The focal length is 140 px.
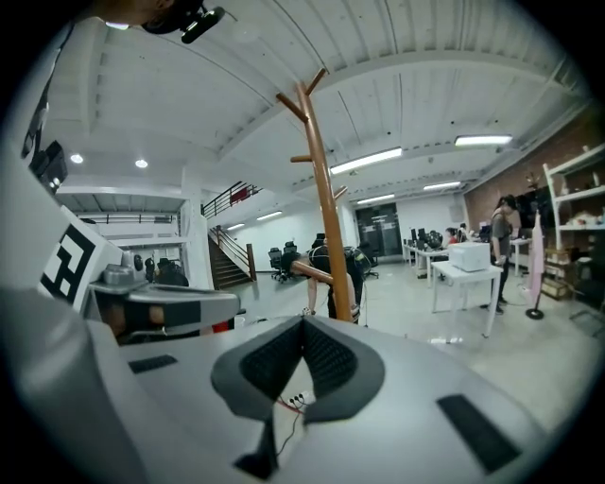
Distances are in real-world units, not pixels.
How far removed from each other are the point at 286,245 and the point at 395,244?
3.76 meters

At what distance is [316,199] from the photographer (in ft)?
13.59

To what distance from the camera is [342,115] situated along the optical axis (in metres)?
1.46

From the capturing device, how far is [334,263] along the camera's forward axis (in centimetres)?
27.4

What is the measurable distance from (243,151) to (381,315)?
3391 mm

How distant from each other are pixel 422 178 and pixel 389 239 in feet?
7.50

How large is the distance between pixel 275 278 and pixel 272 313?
2237 mm

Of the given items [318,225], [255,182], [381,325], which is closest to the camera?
[381,325]

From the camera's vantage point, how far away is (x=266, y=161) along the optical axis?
7.657 ft

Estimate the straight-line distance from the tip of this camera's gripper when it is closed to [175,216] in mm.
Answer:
2034

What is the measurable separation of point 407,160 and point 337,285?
3.71 metres

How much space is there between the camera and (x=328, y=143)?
6.675ft

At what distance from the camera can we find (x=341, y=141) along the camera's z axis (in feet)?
6.55

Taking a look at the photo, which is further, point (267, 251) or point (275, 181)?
point (267, 251)

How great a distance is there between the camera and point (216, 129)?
1361 mm

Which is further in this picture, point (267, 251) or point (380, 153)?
point (267, 251)

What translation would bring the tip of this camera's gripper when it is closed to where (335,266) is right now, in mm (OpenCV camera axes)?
(67, -10, 166)

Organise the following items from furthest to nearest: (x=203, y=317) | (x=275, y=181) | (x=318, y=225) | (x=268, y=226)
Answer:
(x=268, y=226) → (x=318, y=225) → (x=275, y=181) → (x=203, y=317)

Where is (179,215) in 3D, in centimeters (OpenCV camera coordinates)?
(-156.3, -36.5, 142.3)

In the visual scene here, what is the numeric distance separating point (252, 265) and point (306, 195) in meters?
2.80

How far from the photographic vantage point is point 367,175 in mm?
3289

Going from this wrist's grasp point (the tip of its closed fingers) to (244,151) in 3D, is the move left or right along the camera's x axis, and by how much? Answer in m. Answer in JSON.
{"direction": "left", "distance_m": 0.955}

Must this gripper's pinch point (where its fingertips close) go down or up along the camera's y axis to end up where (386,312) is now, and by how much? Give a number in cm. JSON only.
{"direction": "down", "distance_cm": 104.5}

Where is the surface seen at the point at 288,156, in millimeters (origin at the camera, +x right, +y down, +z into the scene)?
(-278, -1567, 2298)

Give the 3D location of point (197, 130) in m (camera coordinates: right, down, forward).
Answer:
(-1.375, -1.454, 1.275)

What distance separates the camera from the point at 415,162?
2530 mm

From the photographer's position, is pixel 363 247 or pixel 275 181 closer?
pixel 275 181
